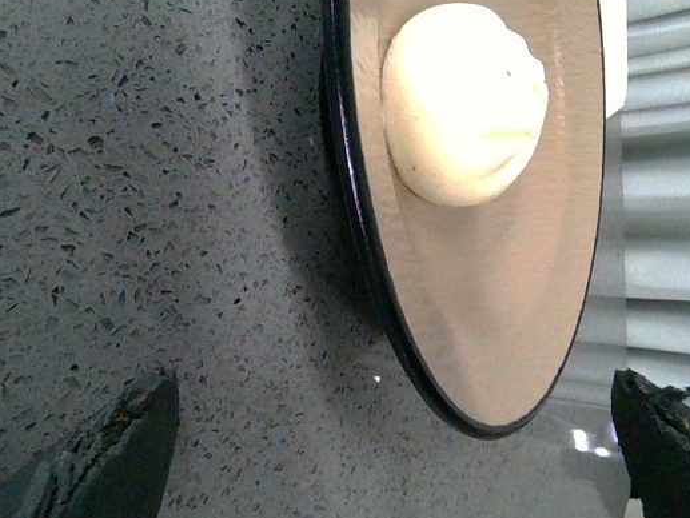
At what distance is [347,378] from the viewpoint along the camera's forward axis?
7.16 inches

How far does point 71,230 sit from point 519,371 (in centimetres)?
15.3

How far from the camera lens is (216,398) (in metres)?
0.136

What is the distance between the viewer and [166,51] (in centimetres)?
12.3

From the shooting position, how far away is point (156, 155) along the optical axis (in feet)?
0.398

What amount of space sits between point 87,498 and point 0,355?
0.042 metres

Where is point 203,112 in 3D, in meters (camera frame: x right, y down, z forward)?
(-0.035, -0.036, 0.132)

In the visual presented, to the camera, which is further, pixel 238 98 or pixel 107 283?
pixel 238 98

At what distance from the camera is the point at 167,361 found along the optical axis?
124 mm

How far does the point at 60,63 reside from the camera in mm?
104

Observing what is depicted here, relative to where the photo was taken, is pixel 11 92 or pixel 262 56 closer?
pixel 11 92

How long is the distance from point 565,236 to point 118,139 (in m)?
0.200

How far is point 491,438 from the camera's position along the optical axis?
16.0 centimetres

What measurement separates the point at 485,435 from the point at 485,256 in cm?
8.3

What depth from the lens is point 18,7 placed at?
0.321 ft

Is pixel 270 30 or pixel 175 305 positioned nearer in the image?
pixel 175 305

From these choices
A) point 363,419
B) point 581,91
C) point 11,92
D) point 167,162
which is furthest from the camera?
point 581,91

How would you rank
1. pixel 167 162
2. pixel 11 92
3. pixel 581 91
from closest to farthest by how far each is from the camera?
1. pixel 11 92
2. pixel 167 162
3. pixel 581 91

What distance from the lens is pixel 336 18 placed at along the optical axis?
94mm

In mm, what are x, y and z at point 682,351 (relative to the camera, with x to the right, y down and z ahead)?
(395, 109, 617)

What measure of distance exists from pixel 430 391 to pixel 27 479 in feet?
0.272

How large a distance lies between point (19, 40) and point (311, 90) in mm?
84

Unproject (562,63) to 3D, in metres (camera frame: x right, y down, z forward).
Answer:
(0.100, -0.090, 0.245)
